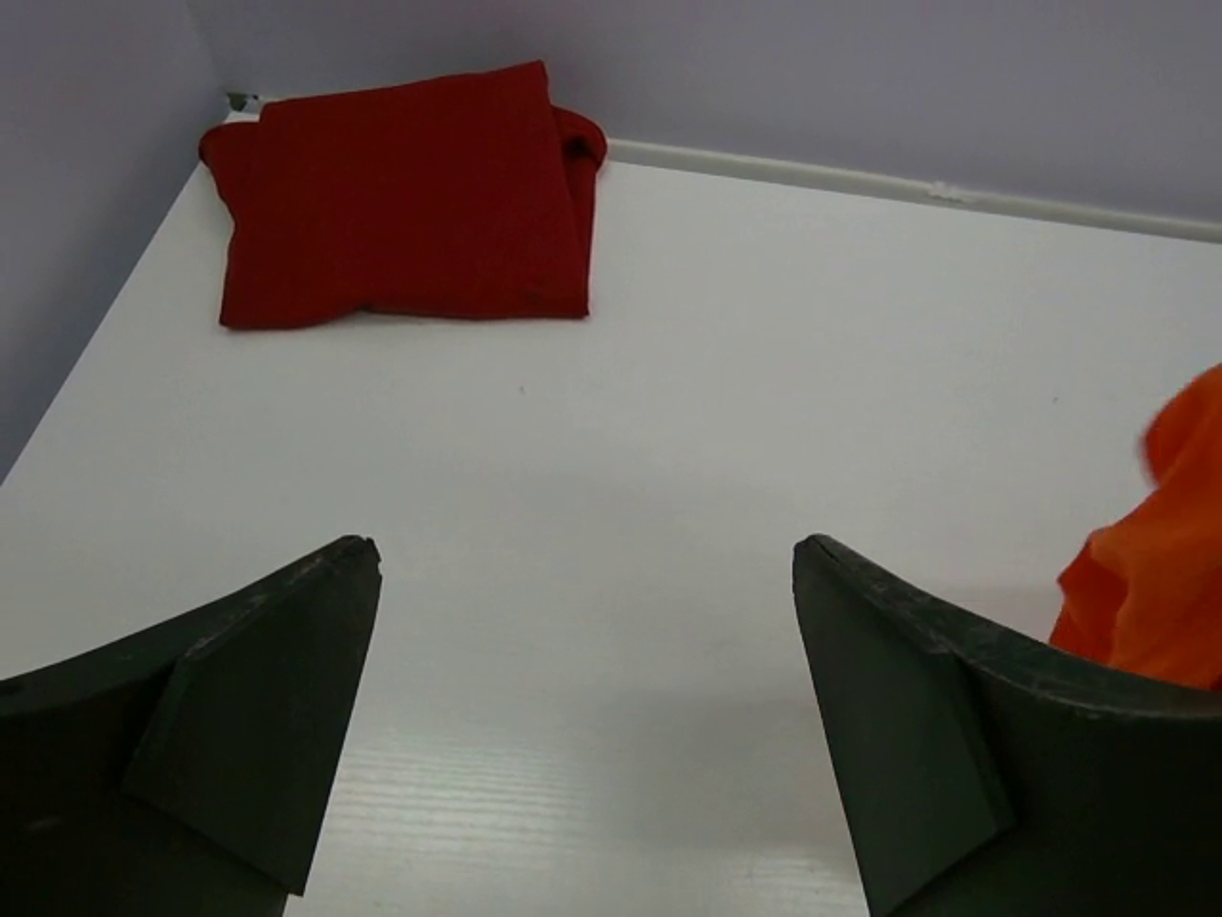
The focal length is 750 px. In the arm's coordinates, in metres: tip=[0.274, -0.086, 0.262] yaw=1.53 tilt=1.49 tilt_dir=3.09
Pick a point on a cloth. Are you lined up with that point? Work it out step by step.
Cloth: at (440, 195)
Where the gripper would land if lowered vertically: (555, 800)
Error right in the picture ≈ -0.096 m
Error up in the picture ≈ 0.379 m
Picture right, in the arm's axes = (cos(yaw), sin(yaw)) = (cos(1.53), sin(1.53)) = (0.041, 0.999)
Picture up, in the arm's axes = (-sin(yaw), cos(yaw)) = (-0.999, 0.041)
Move = error right × picture right + error up × picture up = -0.096 × (0.041, 0.999) + 0.379 × (-0.999, 0.041) = (-0.383, -0.080) m
Goal = tip + move = (0.274, -0.086) + (-0.383, -0.080) = (-0.109, -0.166) m
Length of the move = √((-0.383)² + (-0.080)²) = 0.391 m
Lined up (within 0.02 m)? 0.391 ≥ 0.02, so no
